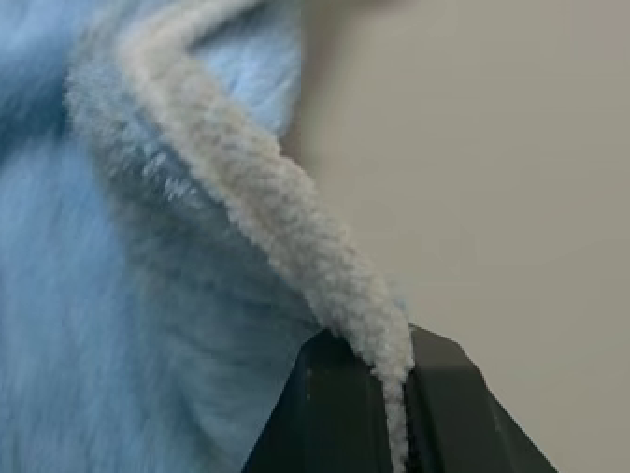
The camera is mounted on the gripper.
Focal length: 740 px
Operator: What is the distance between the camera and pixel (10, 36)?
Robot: Somewhere near 13 centimetres.
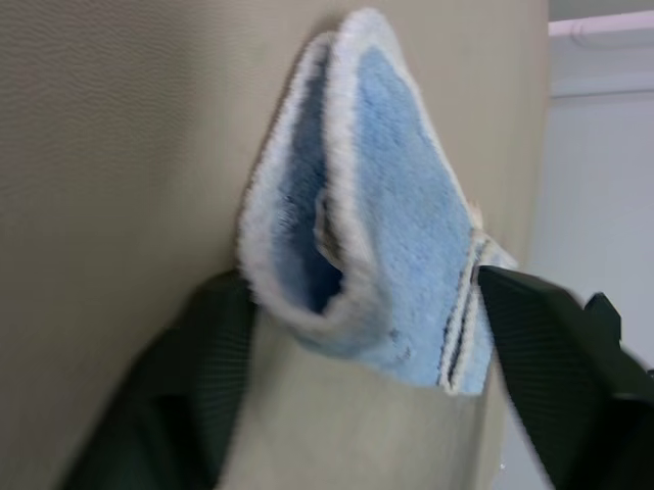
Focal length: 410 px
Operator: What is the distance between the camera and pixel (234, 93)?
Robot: Somewhere near 8 centimetres.
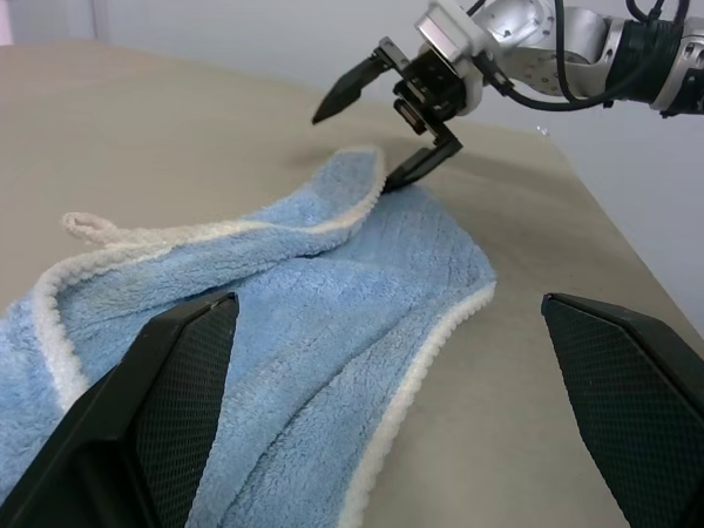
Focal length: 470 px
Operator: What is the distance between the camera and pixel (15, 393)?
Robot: Somewhere near 13 centimetres.
